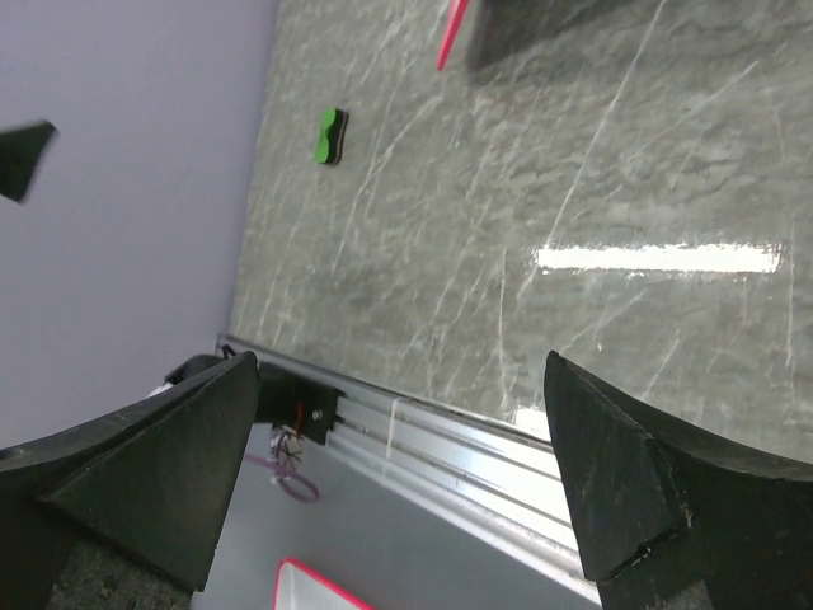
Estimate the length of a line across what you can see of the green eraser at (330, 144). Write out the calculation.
True size ≈ 7.5 cm
Edge pixels: (327, 164), (337, 108)
Size in pixels = √((337 − 327)² + (164 − 108)²) = 57 px
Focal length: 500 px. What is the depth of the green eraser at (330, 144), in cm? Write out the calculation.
Depth = focal length × true size / size in pixels = 500 × 7.5 / 57 = 65.8 cm
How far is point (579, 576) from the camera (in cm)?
35.0
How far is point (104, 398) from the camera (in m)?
0.787
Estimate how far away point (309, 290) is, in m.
0.681
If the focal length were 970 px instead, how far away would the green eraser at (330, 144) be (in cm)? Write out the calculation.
Depth = focal length × true size / size in pixels = 970 × 7.5 / 57 = 127.6 cm
